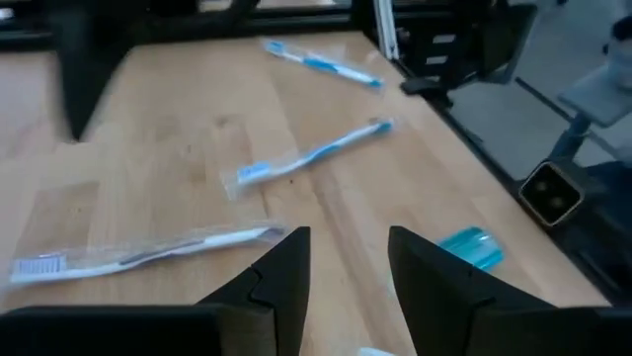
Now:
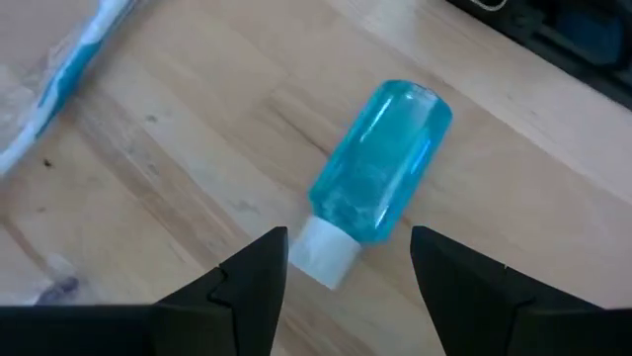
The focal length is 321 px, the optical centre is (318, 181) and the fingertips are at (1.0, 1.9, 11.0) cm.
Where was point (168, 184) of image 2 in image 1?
[340, 217]
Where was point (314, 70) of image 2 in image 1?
[434, 207]
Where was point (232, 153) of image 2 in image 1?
[376, 221]
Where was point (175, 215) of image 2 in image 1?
[337, 231]
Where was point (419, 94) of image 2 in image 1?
[488, 239]
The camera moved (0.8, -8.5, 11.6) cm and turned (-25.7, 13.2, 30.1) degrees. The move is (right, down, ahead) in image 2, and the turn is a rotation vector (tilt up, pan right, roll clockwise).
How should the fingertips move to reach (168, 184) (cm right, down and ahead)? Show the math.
Same point in image 1: (340, 217)
Lens distortion: small
With the camera's turn undone = (340, 217) rotated by (25.7, -13.2, -30.1) degrees = (244, 78)
Disparity in y = 78 - 184 = -106 px
Pixels from centre = 78 - 181 = -103 px
Depth = (focal length * move down - pixels from centre * move ahead) / disparity = (321 * (-8.5) - (-103) * 11.6) / (-106) = (-2728.5 - (-1194.8)) / (-106) = -1533.7 / (-106) = 14.5 cm
Right of the camera = (x - centre x) * depth / focal length = (168 - 318) * 14.5 / 321 = -6.8 cm
Down from the camera = (y - centre y) * depth / focal length = (184 - 181) * 14.5 / 321 = 0.1 cm
Offset = (right, down, depth) - fingertips = (-6.8, 0.1, 14.5) - (1.0, 1.9, 11.0) = (-7.8, -1.8, 3.5) cm
Between the fingers? no
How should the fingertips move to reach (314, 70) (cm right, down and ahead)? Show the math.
Same point in image 1: (434, 207)
Lens distortion: small
With the camera's turn undone = (434, 207) rotated by (25.7, -13.2, -30.1) degrees = (323, 19)
Disparity in y = 19 - 70 = -51 px
Pixels from centre = 19 - 181 = -162 px
Depth = (focal length * move down - pixels from centre * move ahead) / disparity = (321 * (-8.5) - (-162) * 11.6) / (-51) = (-2728.5 - (-1879.2)) / (-51) = -849.3 / (-51) = 16.7 cm
Right of the camera = (x - centre x) * depth / focal length = (314 - 318) * 16.7 / 321 = -0.2 cm
Down from the camera = (y - centre y) * depth / focal length = (70 - 181) * 16.7 / 321 = -5.8 cm
Offset = (right, down, depth) - fingertips = (-0.2, -5.8, 16.7) - (1.0, 1.9, 11.0) = (-1.2, -7.7, 5.7) cm
Between the fingers? no
